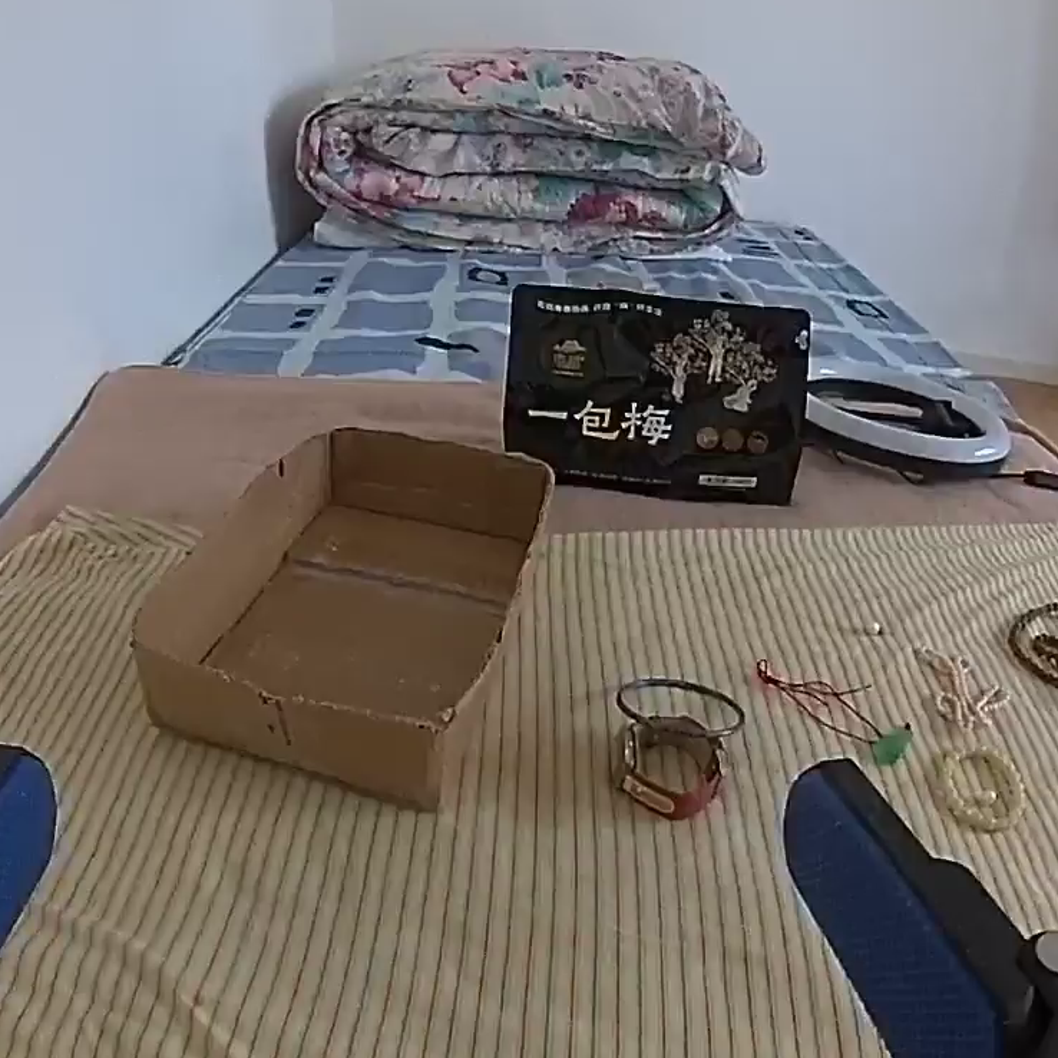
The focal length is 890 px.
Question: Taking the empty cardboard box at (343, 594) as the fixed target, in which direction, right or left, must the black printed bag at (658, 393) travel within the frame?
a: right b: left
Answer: b

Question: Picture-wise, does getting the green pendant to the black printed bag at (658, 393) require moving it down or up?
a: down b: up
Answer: b

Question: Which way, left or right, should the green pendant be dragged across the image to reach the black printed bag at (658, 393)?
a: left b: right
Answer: a

